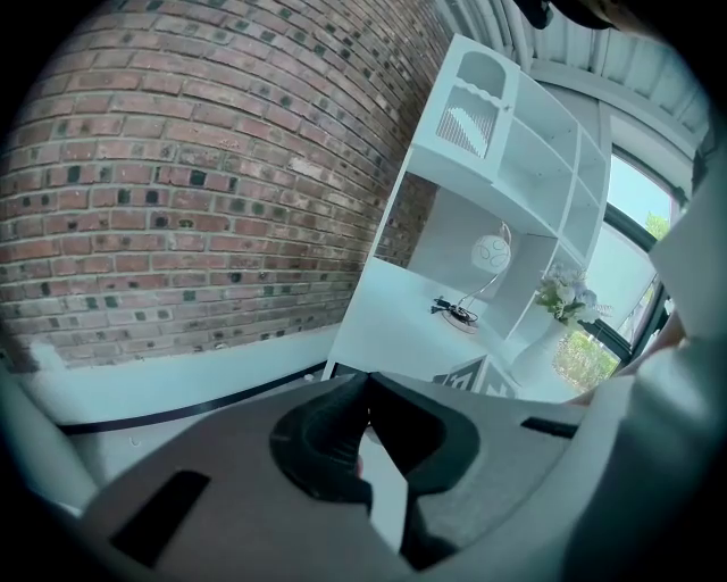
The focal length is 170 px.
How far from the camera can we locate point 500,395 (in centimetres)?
12.9

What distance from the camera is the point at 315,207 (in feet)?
1.98

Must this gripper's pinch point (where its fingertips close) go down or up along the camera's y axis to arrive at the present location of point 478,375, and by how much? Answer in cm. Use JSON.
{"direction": "down", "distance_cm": 2.9}

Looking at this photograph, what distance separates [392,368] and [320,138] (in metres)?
0.72

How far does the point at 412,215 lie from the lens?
42.87 inches

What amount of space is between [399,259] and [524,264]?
31.41 inches

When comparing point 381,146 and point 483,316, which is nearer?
point 381,146

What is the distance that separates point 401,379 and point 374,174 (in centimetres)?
84.7

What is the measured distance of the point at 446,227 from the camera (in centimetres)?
119.9

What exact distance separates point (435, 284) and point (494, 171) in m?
0.55

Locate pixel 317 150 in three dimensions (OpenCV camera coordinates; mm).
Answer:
(-167, -484, 486)

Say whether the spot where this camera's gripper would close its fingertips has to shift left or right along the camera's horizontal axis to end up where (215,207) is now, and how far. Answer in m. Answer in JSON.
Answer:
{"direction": "left", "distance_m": 0.438}

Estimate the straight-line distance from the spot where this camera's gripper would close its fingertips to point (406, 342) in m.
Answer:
0.30

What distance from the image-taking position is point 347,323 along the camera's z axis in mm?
379

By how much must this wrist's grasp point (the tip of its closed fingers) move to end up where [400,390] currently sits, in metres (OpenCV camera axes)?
(0.010, -0.002, -0.031)

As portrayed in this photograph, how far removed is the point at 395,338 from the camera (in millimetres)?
395

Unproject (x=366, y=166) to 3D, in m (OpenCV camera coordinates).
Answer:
(0.002, -0.540, 0.655)

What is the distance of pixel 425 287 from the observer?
0.83 metres

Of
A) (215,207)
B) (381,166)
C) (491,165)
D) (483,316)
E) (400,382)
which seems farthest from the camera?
(483,316)

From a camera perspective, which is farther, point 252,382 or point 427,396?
point 252,382

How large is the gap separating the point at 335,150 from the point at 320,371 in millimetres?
1243

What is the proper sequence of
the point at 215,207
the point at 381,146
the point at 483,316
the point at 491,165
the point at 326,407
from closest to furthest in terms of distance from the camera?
the point at 326,407
the point at 215,207
the point at 491,165
the point at 381,146
the point at 483,316

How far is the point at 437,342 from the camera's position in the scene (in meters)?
0.44

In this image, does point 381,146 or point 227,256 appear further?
point 381,146

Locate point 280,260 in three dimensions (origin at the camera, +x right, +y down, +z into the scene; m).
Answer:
(-0.328, -0.113, 0.612)

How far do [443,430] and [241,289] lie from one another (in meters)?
0.70

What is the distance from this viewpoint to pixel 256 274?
565 millimetres
